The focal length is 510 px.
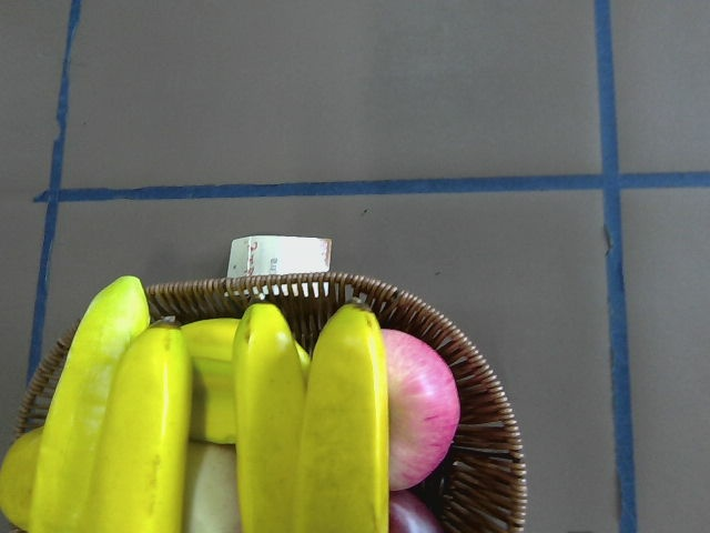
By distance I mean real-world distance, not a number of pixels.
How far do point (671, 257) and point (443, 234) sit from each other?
0.141m

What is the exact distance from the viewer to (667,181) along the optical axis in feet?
1.064

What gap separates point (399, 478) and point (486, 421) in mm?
64

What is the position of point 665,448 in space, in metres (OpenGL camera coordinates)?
(0.184, -0.109, -0.304)

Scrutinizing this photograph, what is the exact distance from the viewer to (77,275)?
1.254 ft

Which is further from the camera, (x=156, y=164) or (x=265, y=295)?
(x=156, y=164)

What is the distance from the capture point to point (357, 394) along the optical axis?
22.2 centimetres

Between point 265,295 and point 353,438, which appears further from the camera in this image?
point 265,295

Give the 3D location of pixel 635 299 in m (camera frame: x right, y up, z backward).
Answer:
(0.173, -0.021, -0.318)

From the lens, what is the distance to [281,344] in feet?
0.825

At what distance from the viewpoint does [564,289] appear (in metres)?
0.326

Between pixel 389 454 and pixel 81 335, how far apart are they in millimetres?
175

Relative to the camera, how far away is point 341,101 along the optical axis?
36.8 cm

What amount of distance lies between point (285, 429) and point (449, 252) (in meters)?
0.162

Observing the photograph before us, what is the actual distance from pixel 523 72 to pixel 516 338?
17.9cm

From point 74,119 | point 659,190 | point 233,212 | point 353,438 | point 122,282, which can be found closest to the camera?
point 353,438

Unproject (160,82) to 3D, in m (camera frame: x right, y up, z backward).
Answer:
(-0.151, 0.140, -0.394)

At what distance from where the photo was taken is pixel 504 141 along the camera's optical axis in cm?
34.5

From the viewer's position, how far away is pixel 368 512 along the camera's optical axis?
21.4 centimetres

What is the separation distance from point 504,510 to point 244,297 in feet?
0.630

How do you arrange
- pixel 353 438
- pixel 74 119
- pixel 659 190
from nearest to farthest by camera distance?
pixel 353 438 → pixel 659 190 → pixel 74 119

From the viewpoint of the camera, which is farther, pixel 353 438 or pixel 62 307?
pixel 62 307

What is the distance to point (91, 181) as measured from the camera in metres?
0.391
